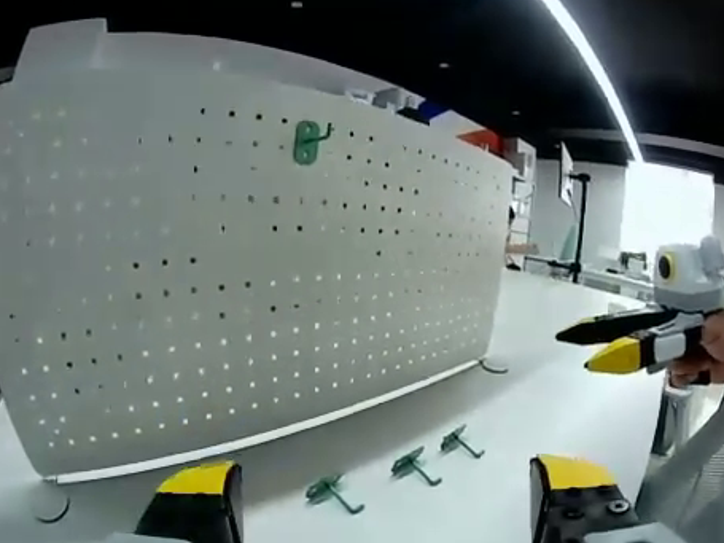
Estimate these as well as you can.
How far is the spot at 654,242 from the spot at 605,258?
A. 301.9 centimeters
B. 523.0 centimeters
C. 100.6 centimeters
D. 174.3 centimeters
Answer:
D
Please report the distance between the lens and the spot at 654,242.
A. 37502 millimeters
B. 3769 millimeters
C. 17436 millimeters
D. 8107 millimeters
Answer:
B
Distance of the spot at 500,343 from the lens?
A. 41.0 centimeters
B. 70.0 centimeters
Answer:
B
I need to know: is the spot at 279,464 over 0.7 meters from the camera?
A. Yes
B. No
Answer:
B
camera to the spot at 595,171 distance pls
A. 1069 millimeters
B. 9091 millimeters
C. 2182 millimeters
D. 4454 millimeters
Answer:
D
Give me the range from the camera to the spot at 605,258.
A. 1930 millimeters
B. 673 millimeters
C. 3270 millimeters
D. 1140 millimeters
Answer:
C
